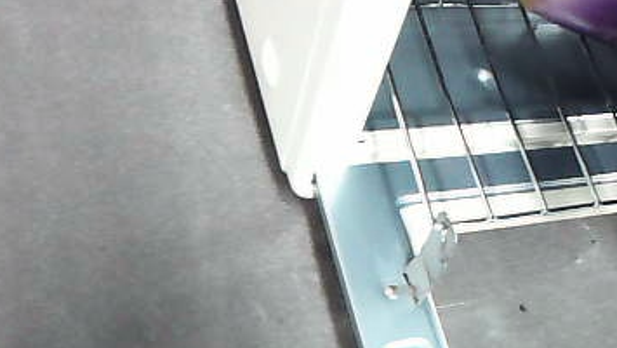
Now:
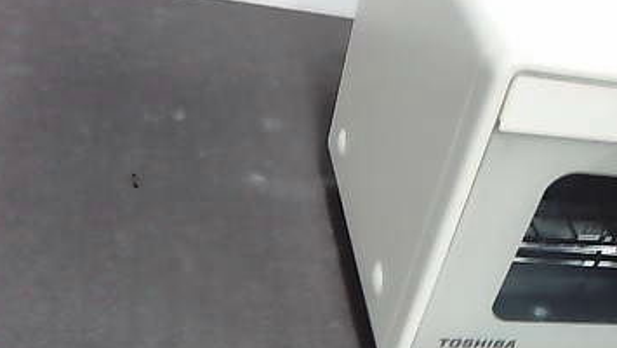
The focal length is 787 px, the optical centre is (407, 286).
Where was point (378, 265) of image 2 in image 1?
[269, 45]
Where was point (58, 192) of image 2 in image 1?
out of view
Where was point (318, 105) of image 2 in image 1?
out of view
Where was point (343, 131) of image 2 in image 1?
out of view
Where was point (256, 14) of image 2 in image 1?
out of view
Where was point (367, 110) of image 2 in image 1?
out of view
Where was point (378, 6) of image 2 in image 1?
out of view
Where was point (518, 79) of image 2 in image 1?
out of view
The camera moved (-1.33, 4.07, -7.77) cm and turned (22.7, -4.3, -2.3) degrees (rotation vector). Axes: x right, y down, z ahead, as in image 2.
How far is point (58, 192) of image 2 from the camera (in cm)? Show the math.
In image 1: out of view, so can't triangulate
Depth by eye ~ 47.6 cm
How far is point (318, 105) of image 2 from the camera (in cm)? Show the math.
In image 1: out of view, so can't triangulate
Depth by eye ~ 62.6 cm
